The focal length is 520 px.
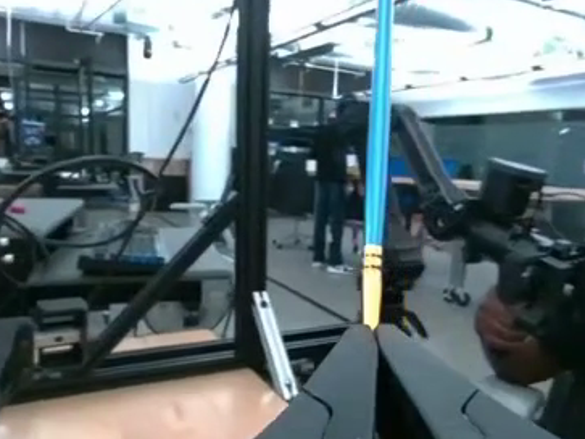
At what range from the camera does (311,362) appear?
767 millimetres

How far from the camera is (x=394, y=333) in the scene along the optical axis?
0.10m

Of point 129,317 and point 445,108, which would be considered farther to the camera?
point 445,108

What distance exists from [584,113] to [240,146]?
5.37m

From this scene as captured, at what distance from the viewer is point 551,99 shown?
522.4 centimetres

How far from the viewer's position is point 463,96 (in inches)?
216.63

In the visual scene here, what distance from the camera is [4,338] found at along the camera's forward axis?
351 millimetres

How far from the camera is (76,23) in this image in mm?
4907

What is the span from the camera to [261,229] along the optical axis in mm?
702

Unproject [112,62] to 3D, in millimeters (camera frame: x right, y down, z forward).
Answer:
(-1668, -1450, 5009)

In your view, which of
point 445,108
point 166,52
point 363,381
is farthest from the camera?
point 445,108

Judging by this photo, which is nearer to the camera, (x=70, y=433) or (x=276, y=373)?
(x=70, y=433)

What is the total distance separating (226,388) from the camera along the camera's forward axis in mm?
650

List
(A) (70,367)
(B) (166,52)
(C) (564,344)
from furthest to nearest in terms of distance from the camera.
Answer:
1. (B) (166,52)
2. (C) (564,344)
3. (A) (70,367)

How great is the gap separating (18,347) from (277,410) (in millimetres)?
319

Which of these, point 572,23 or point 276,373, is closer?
point 276,373

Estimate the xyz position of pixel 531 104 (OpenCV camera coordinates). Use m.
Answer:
(2.460, -1.185, 5.318)

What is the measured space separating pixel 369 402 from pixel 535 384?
0.86 m

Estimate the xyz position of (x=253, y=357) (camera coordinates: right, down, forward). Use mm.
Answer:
(-53, 190, 712)

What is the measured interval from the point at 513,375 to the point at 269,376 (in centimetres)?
36.9

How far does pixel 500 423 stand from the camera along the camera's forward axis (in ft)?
0.20

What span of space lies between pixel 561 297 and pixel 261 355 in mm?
399

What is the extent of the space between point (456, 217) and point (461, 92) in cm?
519.3
